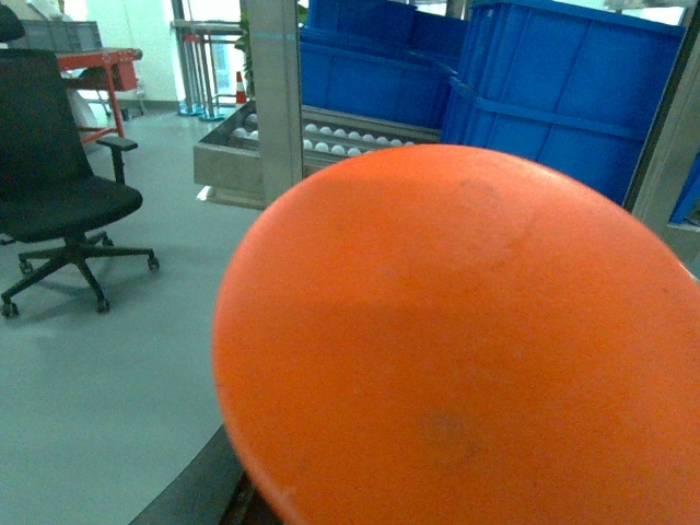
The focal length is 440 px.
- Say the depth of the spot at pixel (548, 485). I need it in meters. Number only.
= 0.054
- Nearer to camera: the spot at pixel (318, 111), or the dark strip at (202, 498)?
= dark strip at (202, 498)
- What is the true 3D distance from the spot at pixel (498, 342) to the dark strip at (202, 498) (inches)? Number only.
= 2.1
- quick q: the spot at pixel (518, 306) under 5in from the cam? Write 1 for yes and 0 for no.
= 1
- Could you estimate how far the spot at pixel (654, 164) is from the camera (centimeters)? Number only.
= 70.4
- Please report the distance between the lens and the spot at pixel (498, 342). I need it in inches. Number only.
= 2.4
